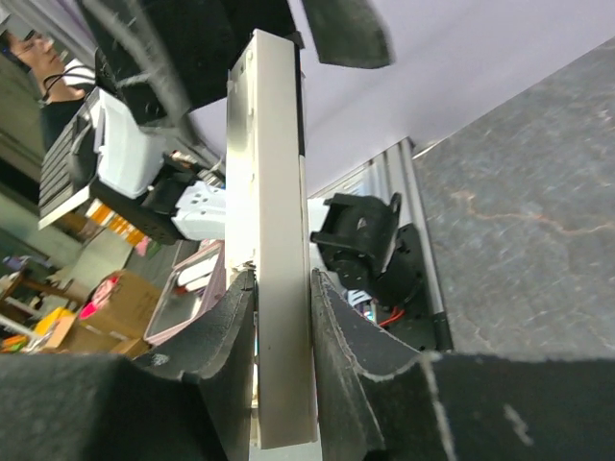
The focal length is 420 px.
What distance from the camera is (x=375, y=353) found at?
0.076 m

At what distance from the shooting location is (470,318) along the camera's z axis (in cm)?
43.7

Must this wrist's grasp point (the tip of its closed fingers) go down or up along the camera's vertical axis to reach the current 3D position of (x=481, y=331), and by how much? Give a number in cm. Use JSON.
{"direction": "down", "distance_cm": 8.3}

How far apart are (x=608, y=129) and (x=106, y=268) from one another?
458.6cm

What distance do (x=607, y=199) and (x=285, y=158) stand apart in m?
0.400

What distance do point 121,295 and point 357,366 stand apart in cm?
292.4

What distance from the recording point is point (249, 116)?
15.8 cm

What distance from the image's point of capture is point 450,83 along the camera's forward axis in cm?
64.7

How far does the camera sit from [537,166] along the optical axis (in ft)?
1.637

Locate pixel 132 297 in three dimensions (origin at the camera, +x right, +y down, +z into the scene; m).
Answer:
(-1.179, 0.448, 2.726)

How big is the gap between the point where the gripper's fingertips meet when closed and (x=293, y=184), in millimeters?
34

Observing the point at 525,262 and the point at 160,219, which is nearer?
the point at 525,262

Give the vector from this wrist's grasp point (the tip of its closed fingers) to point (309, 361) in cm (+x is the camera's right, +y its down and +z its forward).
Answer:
(0.9, 2.4, -1.8)

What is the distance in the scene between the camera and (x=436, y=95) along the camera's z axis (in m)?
0.664

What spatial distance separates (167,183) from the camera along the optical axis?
1.682ft

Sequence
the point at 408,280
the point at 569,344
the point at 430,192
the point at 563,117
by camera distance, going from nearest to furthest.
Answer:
the point at 569,344 → the point at 408,280 → the point at 563,117 → the point at 430,192

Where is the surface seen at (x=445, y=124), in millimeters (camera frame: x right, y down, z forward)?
(228, -177, 700)

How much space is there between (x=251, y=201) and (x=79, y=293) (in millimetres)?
4652

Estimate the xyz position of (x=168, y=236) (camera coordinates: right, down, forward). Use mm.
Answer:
(-177, 8, 520)

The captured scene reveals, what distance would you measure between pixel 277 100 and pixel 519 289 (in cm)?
36.0

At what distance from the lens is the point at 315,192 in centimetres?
82.6

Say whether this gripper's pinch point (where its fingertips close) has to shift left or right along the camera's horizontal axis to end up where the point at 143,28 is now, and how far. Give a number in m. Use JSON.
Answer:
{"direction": "left", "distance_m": 0.053}

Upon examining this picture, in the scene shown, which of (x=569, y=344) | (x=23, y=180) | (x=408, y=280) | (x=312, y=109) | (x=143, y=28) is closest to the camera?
(x=143, y=28)

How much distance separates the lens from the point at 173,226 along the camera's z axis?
51.1 cm

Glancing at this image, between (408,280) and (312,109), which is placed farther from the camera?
(312,109)

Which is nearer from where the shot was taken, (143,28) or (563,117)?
(143,28)

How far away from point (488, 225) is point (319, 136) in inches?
13.49
